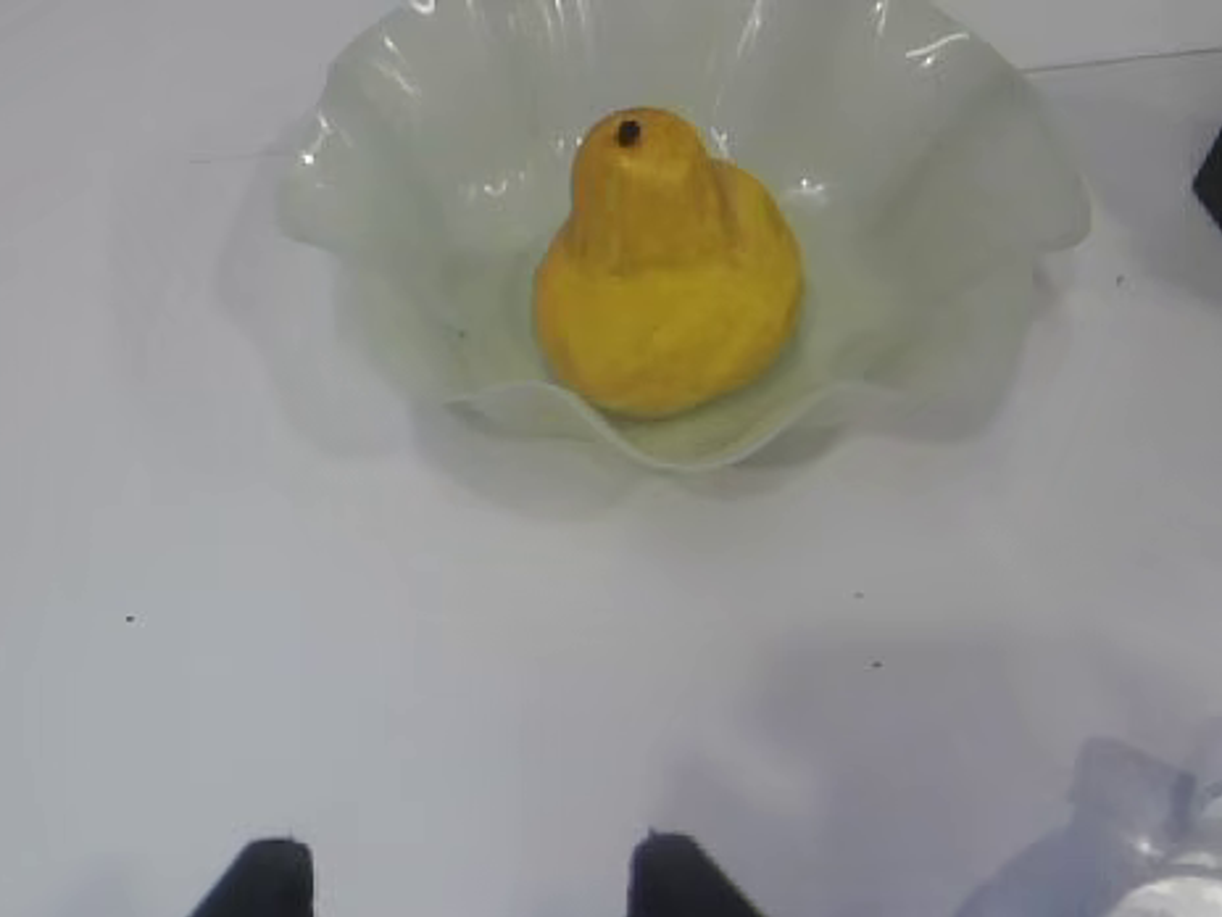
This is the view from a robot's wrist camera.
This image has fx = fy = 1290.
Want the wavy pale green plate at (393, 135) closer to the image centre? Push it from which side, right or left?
left
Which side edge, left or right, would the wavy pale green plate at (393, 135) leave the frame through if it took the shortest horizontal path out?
left
